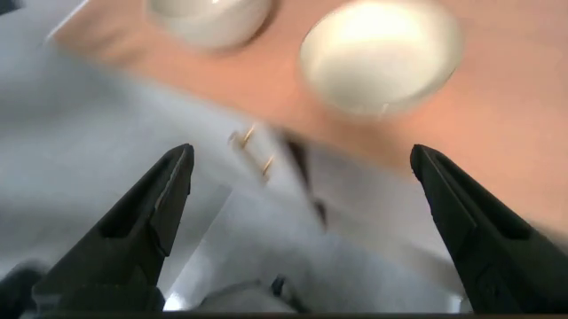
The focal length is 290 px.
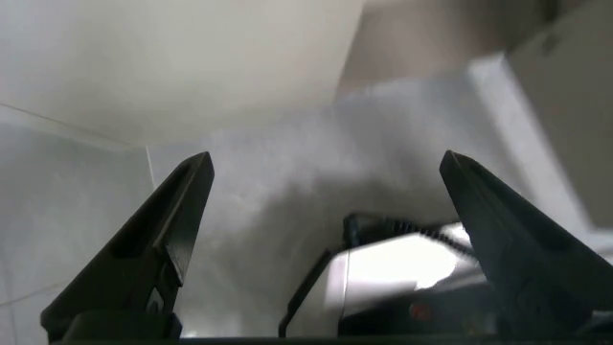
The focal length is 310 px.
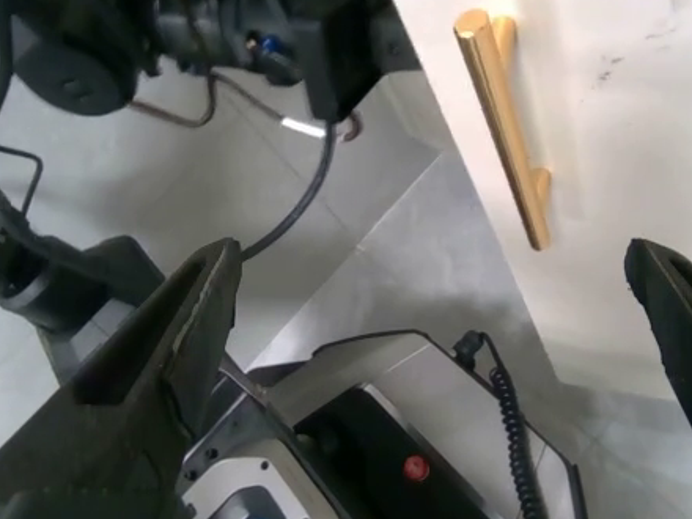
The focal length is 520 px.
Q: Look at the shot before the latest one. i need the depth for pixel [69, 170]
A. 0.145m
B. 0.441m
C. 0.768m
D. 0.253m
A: B.
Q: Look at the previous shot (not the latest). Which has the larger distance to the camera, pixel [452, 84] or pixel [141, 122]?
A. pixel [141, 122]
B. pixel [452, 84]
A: B.
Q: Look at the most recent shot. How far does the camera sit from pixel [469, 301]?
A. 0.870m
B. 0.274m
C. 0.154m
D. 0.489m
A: A.
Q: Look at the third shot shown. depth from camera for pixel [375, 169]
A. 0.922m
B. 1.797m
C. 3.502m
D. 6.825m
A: A.
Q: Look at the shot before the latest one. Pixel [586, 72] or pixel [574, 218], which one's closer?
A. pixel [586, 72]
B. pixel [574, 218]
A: A.
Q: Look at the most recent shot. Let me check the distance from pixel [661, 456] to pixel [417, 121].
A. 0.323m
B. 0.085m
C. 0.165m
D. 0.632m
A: D.
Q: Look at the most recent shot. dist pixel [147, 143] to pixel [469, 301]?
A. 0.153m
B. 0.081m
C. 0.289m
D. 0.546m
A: D.
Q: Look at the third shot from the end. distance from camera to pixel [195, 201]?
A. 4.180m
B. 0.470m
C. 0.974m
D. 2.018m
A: C.
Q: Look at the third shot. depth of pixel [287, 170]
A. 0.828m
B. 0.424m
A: A.
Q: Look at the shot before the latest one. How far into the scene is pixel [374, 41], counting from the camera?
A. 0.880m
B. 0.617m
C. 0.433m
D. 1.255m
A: B.
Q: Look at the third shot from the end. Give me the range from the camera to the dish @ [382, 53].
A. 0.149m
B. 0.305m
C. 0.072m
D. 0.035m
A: B.
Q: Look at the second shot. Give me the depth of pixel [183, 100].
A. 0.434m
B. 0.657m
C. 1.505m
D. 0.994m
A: A.
